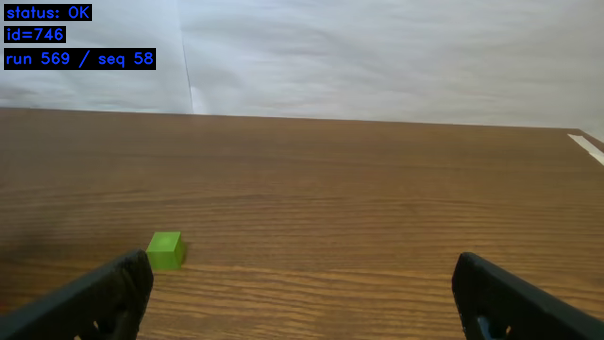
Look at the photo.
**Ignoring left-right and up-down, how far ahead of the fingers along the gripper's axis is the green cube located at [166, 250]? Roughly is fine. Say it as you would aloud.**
One hundred fifty millimetres.

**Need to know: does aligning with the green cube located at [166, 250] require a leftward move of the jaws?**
Yep.

